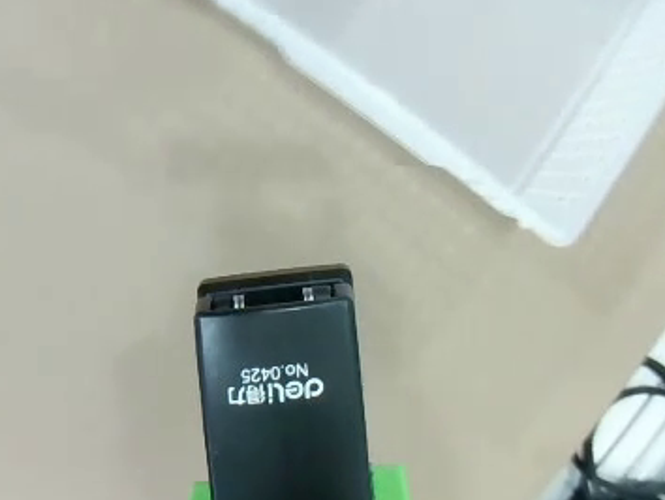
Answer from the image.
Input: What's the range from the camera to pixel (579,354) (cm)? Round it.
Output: 37 centimetres
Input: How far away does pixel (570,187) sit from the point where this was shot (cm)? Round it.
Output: 31 centimetres
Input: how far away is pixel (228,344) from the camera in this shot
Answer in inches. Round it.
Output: 4 inches
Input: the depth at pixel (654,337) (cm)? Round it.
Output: 38 centimetres
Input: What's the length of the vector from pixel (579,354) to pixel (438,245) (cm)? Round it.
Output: 11 centimetres
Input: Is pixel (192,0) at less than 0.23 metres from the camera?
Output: No
